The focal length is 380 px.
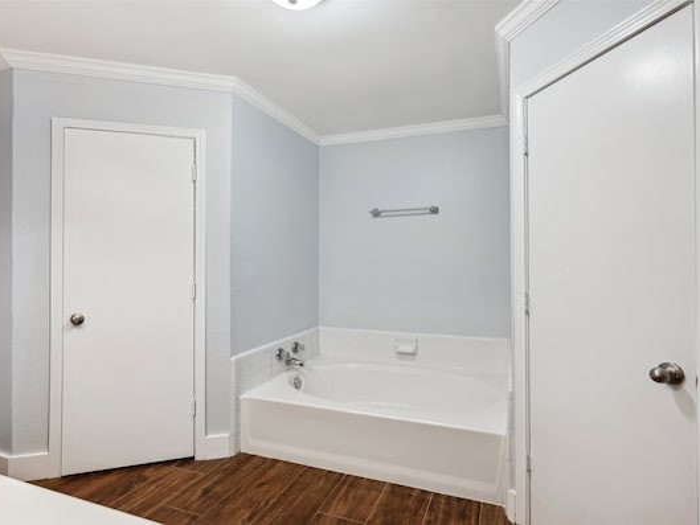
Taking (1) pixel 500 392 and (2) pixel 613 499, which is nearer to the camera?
(2) pixel 613 499

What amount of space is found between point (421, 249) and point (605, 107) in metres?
1.83

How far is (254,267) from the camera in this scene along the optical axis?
2566mm

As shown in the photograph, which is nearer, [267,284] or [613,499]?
[613,499]

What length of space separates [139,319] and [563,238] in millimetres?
2229

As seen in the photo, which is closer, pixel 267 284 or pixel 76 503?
pixel 76 503

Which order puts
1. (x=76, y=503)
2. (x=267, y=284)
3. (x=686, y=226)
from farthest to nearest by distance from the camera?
(x=267, y=284) > (x=686, y=226) > (x=76, y=503)

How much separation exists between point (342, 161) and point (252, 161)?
0.97 meters

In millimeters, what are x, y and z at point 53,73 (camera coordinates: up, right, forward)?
(1036, -1617, 2151)

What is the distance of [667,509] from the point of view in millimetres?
1116

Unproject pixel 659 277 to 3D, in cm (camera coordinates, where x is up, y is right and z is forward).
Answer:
(-4, 96, 112)

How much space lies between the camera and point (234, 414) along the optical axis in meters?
2.37

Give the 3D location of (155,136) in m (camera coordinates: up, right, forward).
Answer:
(0.74, -1.13, 2.27)

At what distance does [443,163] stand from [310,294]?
5.04ft

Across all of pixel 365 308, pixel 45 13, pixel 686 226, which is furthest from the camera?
pixel 365 308

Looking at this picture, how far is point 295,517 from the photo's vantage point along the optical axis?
1.78m

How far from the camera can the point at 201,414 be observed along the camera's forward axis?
7.57ft

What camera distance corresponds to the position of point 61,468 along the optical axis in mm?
2140

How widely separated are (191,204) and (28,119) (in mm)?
912

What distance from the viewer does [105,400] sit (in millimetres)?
2193

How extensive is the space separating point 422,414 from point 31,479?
2.14 meters

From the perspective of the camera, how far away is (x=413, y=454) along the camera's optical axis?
200cm

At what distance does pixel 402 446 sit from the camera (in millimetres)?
2018
